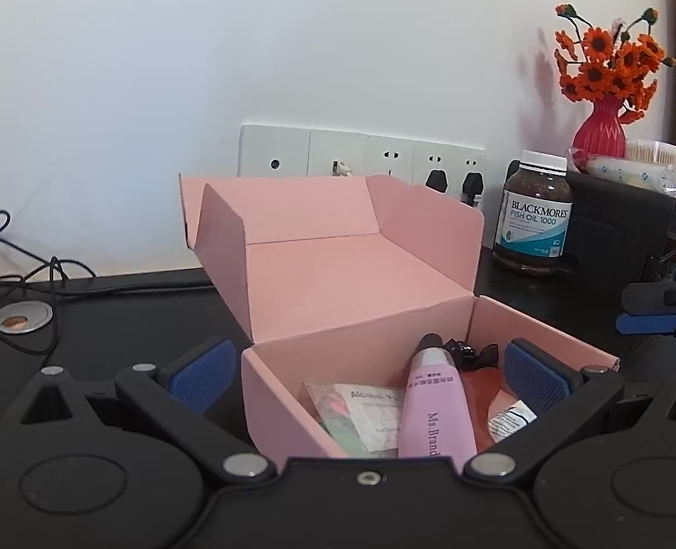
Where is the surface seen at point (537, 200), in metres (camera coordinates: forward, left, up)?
(0.491, -0.253, 0.091)

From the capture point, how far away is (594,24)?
745 millimetres

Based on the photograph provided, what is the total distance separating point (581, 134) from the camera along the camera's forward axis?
66.9 cm

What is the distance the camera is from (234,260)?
20.2cm

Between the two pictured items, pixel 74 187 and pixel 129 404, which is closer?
pixel 129 404

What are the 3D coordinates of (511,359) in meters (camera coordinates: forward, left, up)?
(0.129, -0.056, -0.029)

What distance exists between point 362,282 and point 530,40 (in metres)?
0.670

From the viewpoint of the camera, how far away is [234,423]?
0.225 m

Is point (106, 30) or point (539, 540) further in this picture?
point (106, 30)

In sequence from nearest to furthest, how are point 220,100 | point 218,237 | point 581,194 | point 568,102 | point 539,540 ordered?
point 539,540
point 218,237
point 220,100
point 581,194
point 568,102

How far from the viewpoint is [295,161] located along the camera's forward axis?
0.485 meters

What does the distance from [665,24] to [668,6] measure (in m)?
0.134

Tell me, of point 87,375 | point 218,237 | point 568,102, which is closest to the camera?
point 218,237

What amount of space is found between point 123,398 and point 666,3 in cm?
188.1

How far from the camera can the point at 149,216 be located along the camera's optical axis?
1.373 feet

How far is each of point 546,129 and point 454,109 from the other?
0.282 m

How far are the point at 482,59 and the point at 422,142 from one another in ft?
0.651

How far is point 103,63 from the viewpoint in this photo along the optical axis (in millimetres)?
339

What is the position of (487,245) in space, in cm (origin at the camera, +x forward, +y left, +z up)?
(70.0, -25.7, 4.9)

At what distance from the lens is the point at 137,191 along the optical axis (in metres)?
0.403

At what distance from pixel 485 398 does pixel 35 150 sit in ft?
1.456

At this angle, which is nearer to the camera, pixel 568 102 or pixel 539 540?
pixel 539 540

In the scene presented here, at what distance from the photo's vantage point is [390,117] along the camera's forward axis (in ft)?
1.779
